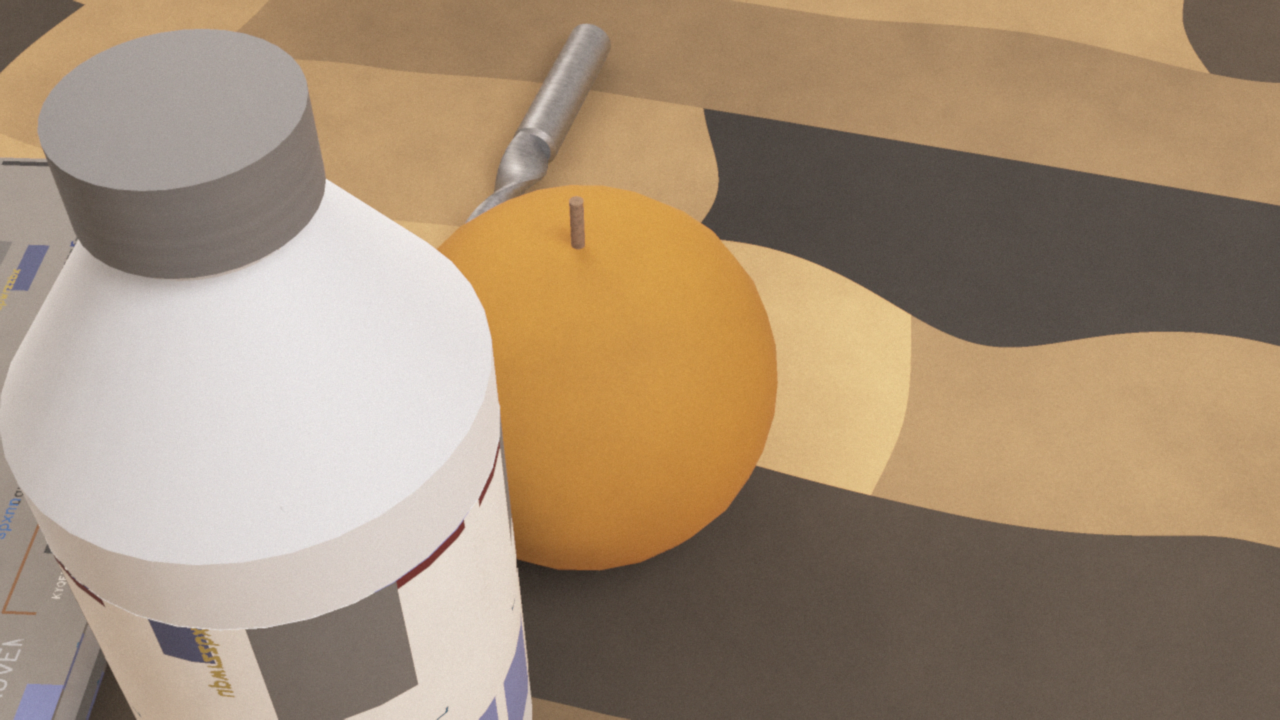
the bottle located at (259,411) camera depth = 17.2 cm
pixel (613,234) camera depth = 26.0 cm
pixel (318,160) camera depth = 17.1 cm
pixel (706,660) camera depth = 28.0 cm
